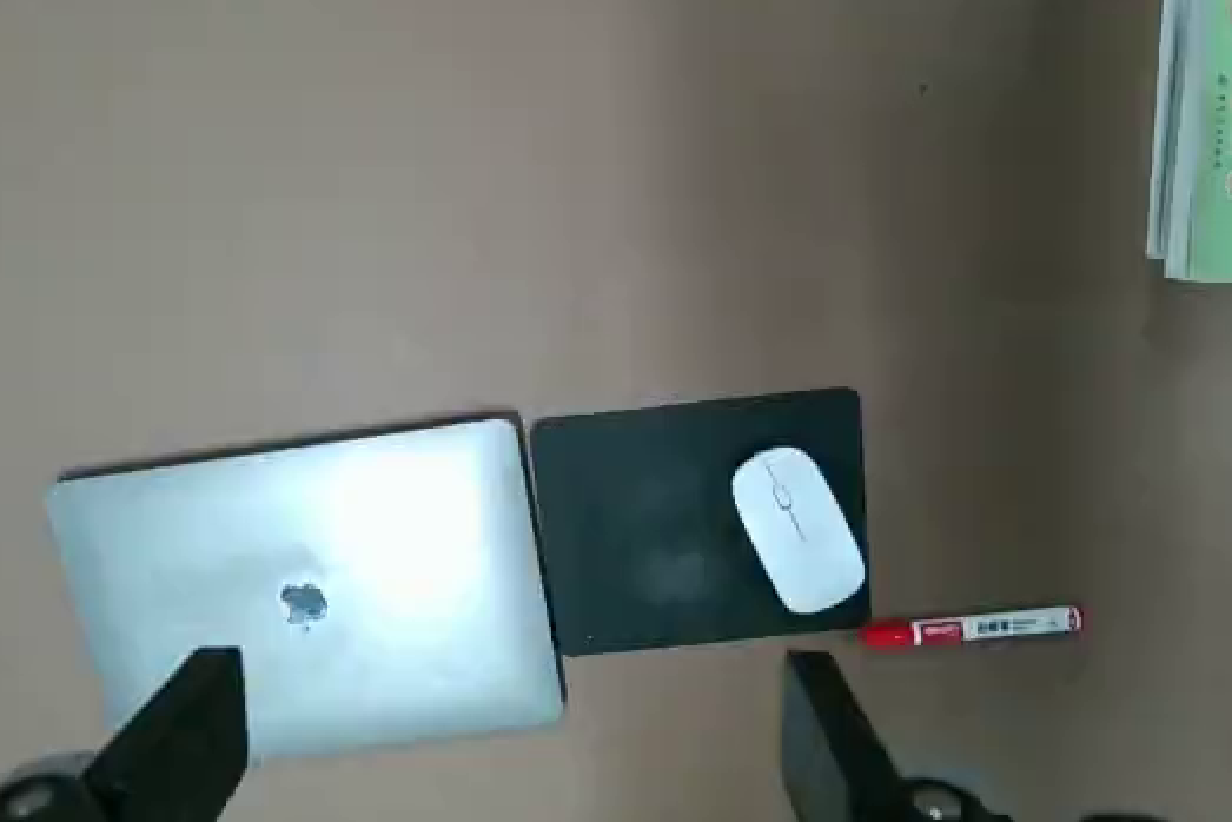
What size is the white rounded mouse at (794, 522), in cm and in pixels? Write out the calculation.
True size ~ 11.0 cm
Endpoints: (761, 453), (834, 604)
Size in pixels = sqrt((834 - 761)**2 + (604 - 453)**2) = 168 px
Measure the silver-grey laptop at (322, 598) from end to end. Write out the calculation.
True size ~ 30.1 cm
Endpoints: (85, 633), (538, 568)
Size in pixels = sqrt((538 - 85)**2 + (633 - 568)**2) = 458 px
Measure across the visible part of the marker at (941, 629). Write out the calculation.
True size ~ 14.5 cm
Endpoints: (860, 637), (1081, 618)
Size in pixels = sqrt((1081 - 860)**2 + (637 - 618)**2) = 222 px
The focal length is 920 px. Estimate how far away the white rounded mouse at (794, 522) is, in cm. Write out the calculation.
Distance from the camera = focal length * true size / size in pixels = 920 * 11.0 / 168 = 60.2 cm
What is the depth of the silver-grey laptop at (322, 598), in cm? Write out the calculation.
Distance from the camera = focal length * true size / size in pixels = 920 * 30.1 / 458 = 60.5 cm
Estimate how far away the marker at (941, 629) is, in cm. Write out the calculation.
Distance from the camera = focal length * true size / size in pixels = 920 * 14.5 / 222 = 60.1 cm
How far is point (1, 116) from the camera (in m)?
0.541
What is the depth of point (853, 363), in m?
0.568
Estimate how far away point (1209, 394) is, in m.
0.570
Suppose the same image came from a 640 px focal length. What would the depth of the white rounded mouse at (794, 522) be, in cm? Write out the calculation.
Distance from the camera = focal length * true size / size in pixels = 640 * 11.0 / 168 = 41.9 cm
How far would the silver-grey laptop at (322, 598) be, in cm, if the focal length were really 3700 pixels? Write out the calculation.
Distance from the camera = focal length * true size / size in pixels = 3700 * 30.1 / 458 = 243.2 cm
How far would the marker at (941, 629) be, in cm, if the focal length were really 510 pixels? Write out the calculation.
Distance from the camera = focal length * true size / size in pixels = 510 * 14.5 / 222 = 33.3 cm
